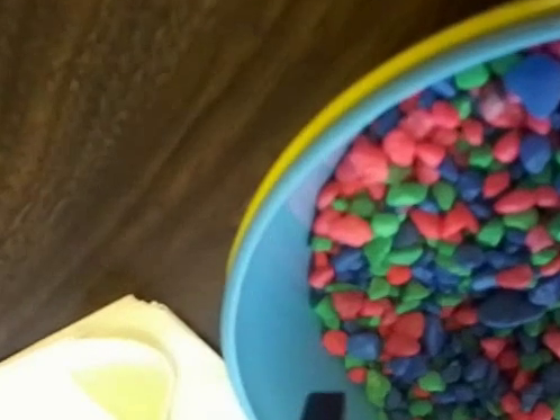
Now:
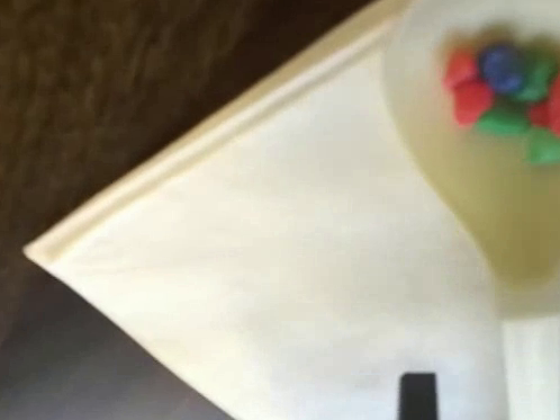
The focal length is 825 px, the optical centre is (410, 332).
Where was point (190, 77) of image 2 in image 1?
out of view
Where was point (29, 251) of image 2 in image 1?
out of view
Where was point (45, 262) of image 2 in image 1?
out of view
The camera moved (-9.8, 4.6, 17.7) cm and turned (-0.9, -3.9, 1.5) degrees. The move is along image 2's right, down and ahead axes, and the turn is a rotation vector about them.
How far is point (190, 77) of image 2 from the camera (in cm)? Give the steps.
In image 1: out of view, so can't triangulate
Estimated depth ~ 12.9 cm
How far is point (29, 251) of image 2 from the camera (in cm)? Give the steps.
In image 1: out of view, so can't triangulate
Estimated depth ~ 15.7 cm
